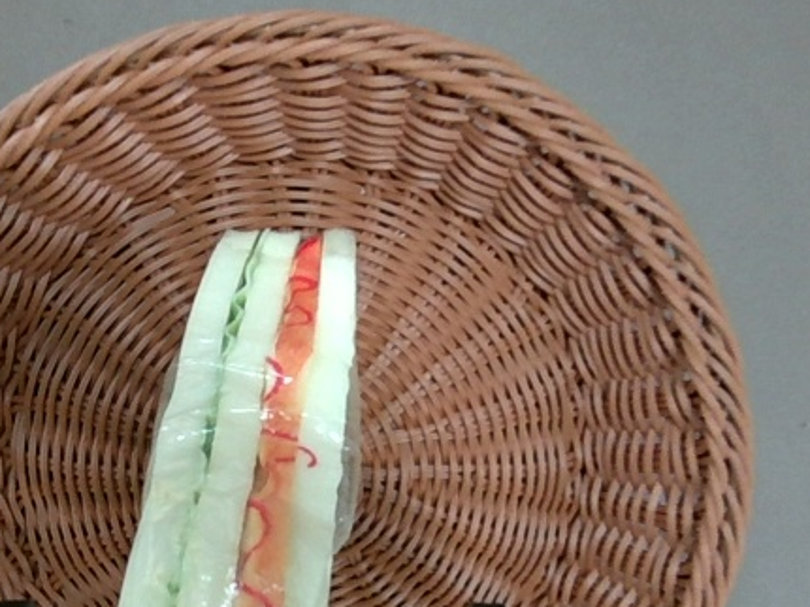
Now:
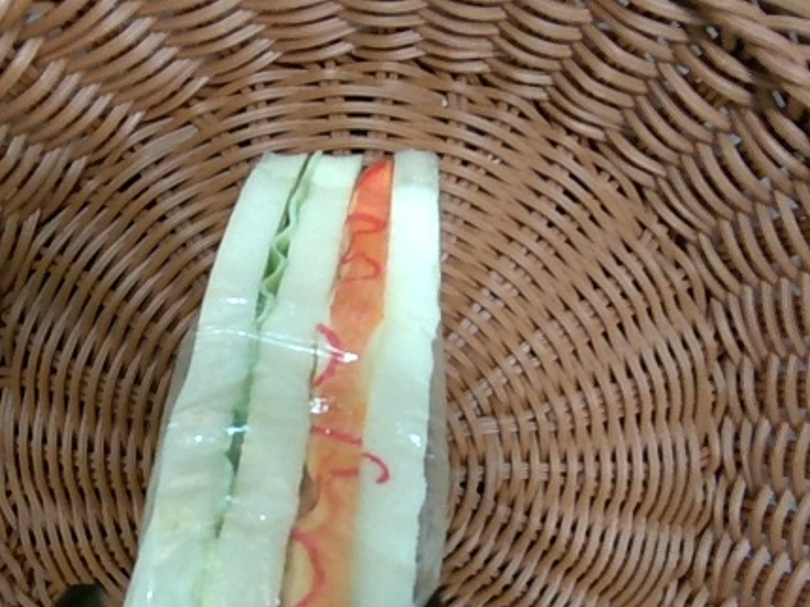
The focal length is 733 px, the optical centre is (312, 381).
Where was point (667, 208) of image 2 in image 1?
[531, 270]
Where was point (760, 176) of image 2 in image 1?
[588, 249]
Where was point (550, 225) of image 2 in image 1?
[444, 283]
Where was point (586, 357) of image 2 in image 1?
[474, 382]
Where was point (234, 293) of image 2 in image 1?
[205, 335]
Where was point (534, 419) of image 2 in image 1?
[435, 431]
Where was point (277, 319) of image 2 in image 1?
[237, 354]
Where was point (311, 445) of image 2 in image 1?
[262, 442]
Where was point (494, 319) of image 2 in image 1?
[403, 354]
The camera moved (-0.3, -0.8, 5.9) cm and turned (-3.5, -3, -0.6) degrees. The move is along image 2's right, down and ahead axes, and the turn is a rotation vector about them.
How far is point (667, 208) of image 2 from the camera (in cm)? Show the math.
In image 1: (531, 270)
Lens distortion: small
With the camera's turn undone = (531, 270) rotated by (3.5, 3, 0.6) degrees = (578, 224)
Parallax in x = 578 − 667 = -89 px
Pixels from centre = 578 − 312 = 266 px
Depth = (focal length × move right − pixels from centre × move ahead) / parallax = (733 × (-0.3) − 266 × 5.9) / (-89) = (-219.9 − 1569.4) / (-89) = -1789.3 / (-89) = 20.1 cm
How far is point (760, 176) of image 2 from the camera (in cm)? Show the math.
In image 1: (588, 249)
Lens distortion: small
With the camera's turn undone = (588, 249) rotated by (3.5, 3, 0.6) degrees = (638, 202)
Parallax in x = 638 − 760 = -122 px
Pixels from centre = 638 − 312 = 326 px
Depth = (focal length × move right − pixels from centre × move ahead) / parallax = (733 × (-0.3) − 326 × 5.9) / (-122) = (-219.9 − 1923.4) / (-122) = -2143.3 / (-122) = 17.6 cm
